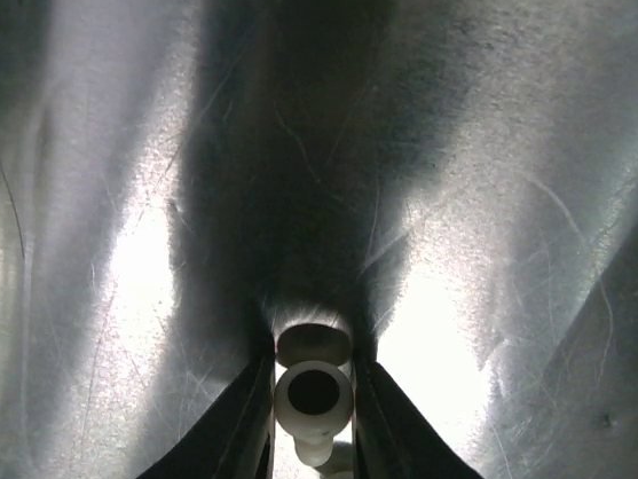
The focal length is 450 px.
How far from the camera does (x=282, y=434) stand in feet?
0.34

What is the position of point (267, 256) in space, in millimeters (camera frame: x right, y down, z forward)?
(-10, 3, 86)

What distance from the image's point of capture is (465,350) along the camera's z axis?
0.10 m

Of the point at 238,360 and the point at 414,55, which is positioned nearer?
the point at 414,55

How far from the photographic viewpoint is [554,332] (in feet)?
0.31

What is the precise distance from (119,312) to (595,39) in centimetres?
9.9

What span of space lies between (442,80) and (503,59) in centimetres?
1.0

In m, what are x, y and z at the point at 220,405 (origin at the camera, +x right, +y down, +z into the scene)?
(-0.015, 0.026, 0.070)

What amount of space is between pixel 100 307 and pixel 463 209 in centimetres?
7.4

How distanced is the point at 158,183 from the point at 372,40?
0.145 ft

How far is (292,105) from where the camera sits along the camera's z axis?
7.5cm

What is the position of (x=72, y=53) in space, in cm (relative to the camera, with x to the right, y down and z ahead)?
(-4.0, -3.0, 7.1)

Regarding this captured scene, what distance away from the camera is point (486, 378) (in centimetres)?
9.9

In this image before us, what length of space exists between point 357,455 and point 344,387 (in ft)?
0.04

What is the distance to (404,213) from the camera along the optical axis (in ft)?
0.27

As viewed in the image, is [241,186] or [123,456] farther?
[123,456]

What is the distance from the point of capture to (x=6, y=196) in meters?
0.08

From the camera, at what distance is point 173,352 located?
0.10 meters

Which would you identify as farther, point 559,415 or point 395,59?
point 559,415

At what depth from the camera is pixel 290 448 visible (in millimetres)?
104

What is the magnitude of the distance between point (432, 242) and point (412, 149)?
0.061 feet
